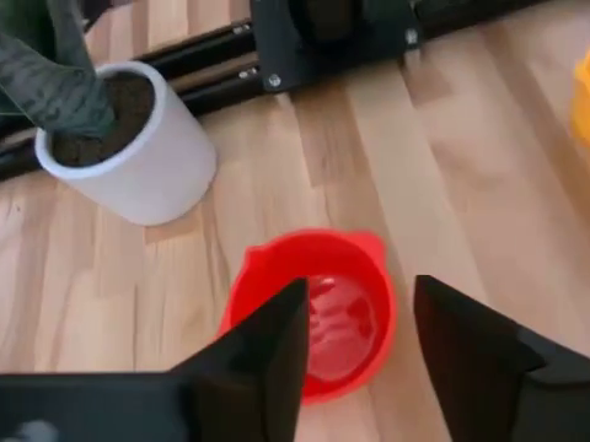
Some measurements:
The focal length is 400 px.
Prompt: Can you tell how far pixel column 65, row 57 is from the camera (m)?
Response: 0.205 metres

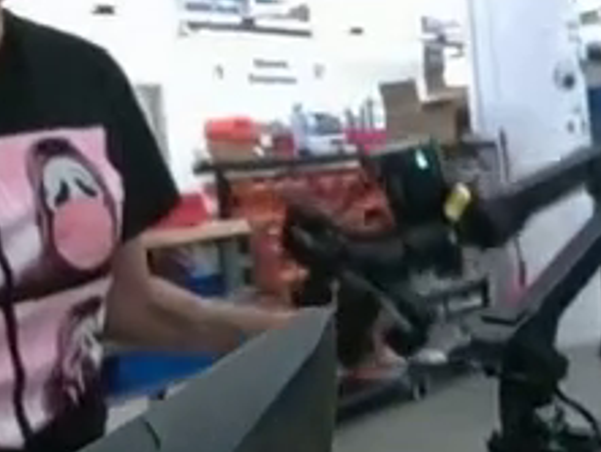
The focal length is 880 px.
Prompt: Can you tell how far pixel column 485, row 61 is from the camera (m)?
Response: 4.704 metres

